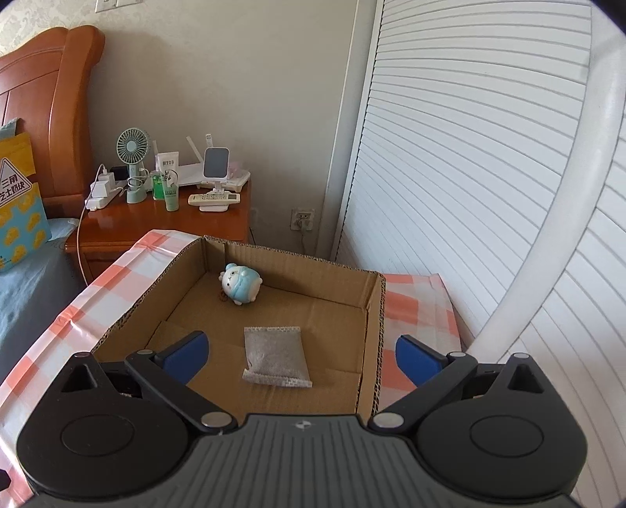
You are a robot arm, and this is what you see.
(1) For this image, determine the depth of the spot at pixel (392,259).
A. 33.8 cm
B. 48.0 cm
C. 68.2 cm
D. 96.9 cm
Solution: C. 68.2 cm
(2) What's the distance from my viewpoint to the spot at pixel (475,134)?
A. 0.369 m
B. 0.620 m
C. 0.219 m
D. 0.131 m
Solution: A. 0.369 m
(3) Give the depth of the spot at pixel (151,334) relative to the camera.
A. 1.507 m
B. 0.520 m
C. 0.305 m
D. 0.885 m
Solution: C. 0.305 m
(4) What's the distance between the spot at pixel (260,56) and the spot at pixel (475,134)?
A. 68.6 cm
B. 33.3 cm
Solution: A. 68.6 cm
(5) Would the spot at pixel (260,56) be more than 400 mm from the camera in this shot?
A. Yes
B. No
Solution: A. Yes
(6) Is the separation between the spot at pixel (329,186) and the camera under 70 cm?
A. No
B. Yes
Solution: A. No
